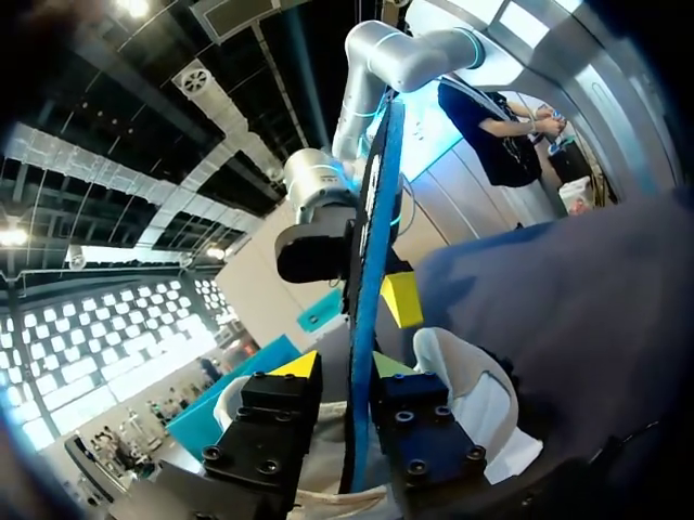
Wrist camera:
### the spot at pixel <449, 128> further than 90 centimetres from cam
yes

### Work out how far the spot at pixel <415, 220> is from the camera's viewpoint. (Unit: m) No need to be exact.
Roughly 2.09 metres from the viewpoint.

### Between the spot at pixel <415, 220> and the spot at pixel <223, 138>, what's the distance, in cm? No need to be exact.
Around 446 centimetres, point to point.

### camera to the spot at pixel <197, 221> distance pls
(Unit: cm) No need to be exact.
Looks like 580 centimetres.

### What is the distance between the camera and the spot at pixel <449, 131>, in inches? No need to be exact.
57 inches or so.

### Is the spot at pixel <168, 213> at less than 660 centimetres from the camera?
yes

